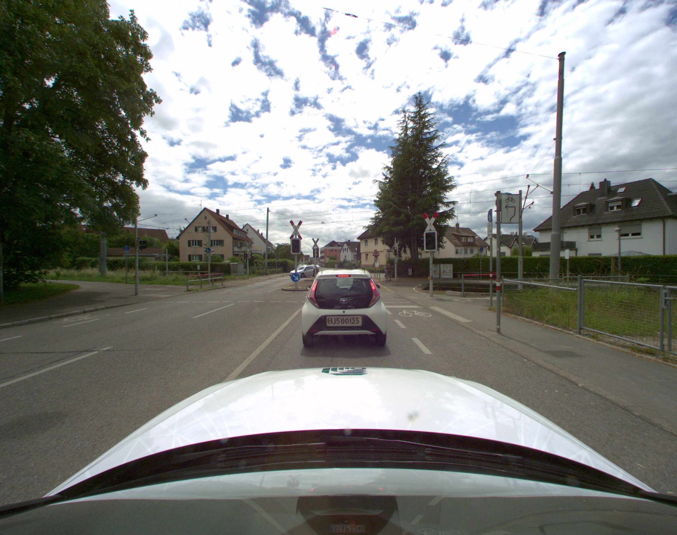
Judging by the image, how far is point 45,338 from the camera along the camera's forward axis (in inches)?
246

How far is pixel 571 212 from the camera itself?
34.2 m

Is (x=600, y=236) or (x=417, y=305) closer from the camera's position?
(x=417, y=305)

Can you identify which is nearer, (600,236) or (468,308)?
(468,308)

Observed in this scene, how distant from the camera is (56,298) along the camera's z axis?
1263 centimetres

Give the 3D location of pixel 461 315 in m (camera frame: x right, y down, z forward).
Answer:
(3.65, 1.41, 8.05)

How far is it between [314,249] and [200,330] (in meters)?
23.7

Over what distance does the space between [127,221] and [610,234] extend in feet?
145

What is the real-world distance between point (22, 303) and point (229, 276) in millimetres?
21839

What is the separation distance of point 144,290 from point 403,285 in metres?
17.7

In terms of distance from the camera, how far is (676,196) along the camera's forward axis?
27872 millimetres

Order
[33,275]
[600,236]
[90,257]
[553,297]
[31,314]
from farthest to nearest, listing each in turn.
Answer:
1. [90,257]
2. [600,236]
3. [33,275]
4. [31,314]
5. [553,297]

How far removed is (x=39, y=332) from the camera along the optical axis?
683 centimetres

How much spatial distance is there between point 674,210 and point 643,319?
105 ft

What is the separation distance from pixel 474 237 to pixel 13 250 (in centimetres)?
6565

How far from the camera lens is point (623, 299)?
274 inches

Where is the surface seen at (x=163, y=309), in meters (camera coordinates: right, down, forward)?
(-6.50, 1.54, 10.21)

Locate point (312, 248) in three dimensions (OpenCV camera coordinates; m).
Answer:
(-2.87, -2.06, 29.89)

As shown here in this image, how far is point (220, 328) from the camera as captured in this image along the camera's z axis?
6747 millimetres

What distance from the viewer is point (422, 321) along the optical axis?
7.37 meters

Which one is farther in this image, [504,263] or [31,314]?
[504,263]

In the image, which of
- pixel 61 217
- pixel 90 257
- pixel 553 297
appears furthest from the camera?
pixel 90 257

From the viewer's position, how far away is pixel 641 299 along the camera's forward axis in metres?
7.30
